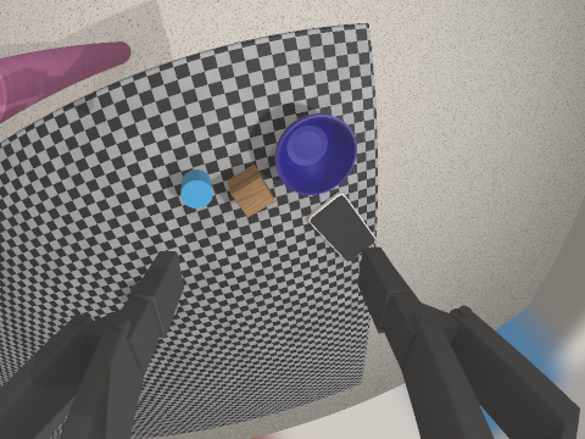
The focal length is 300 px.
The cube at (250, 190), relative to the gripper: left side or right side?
Left
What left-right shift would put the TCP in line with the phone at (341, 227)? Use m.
Right by 0.123 meters
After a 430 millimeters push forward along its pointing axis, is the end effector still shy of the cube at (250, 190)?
No
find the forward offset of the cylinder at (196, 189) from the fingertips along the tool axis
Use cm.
24.5 centimeters
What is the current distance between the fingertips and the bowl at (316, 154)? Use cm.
31.2 centimeters
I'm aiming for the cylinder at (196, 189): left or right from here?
Left
